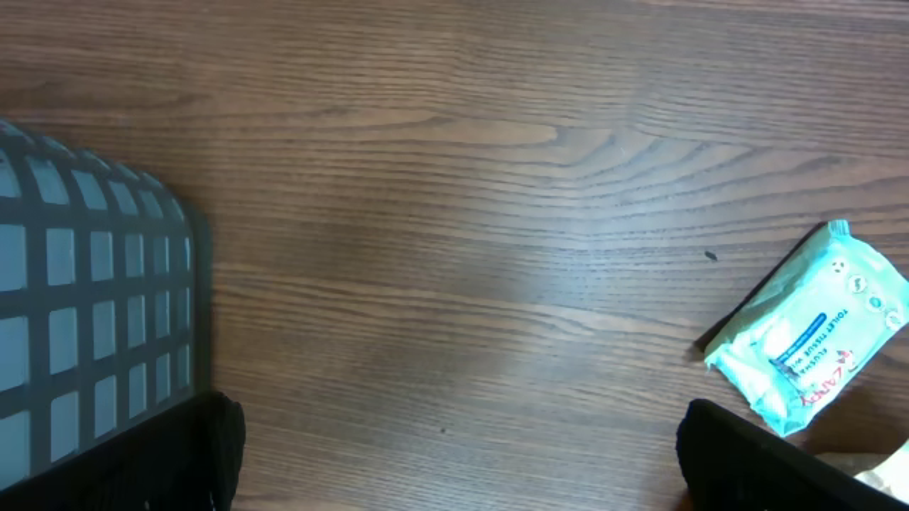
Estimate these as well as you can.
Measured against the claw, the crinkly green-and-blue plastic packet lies right.
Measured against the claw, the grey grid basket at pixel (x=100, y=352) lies left.
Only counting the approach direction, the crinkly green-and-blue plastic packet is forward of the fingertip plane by 17 cm.
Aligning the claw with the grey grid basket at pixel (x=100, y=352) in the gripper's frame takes 17 cm to the left and 6 cm down.
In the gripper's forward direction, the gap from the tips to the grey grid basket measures 10 cm.
